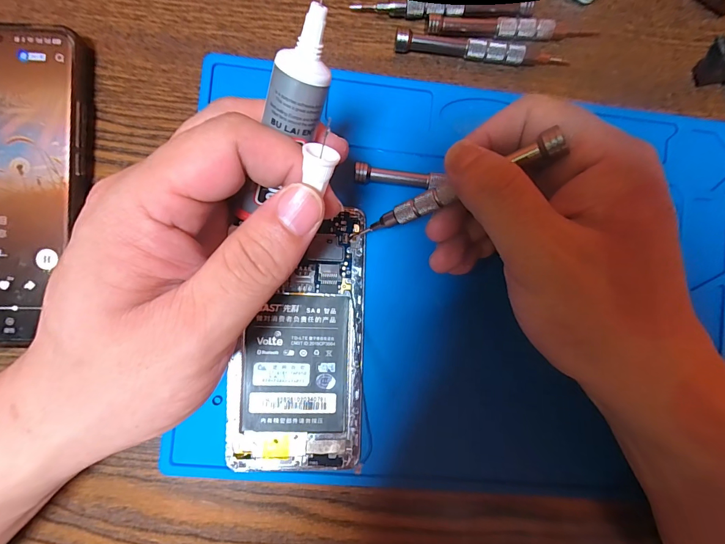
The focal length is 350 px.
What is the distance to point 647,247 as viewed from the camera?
11.8 centimetres

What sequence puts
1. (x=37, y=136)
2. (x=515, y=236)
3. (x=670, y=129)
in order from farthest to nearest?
(x=670, y=129) > (x=37, y=136) > (x=515, y=236)

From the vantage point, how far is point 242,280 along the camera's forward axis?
110 millimetres

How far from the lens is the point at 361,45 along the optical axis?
20.4 centimetres

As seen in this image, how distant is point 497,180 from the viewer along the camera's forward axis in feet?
0.41

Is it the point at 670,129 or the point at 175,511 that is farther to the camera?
the point at 670,129

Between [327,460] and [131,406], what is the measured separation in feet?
0.38

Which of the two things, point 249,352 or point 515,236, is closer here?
point 515,236

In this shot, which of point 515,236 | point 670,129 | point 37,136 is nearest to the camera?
point 515,236

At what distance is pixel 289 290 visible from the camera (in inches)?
7.34

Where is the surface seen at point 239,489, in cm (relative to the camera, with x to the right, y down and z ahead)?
(-6.7, 11.9, 19.3)

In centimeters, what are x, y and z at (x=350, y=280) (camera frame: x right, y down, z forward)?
(-0.6, 0.5, 19.2)

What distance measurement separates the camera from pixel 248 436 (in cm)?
18.8

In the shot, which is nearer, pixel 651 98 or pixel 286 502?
pixel 286 502

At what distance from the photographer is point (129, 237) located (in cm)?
10.2

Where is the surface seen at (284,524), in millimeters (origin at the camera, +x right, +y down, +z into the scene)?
(-43, 139, 194)

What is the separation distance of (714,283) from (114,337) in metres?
0.31

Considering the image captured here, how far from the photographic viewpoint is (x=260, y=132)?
113 millimetres

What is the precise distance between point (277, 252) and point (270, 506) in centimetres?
15.9

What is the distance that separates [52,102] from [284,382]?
0.19 m

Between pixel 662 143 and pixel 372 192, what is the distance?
180 millimetres

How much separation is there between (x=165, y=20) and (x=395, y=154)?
14.8 centimetres

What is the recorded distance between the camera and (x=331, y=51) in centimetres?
20.3
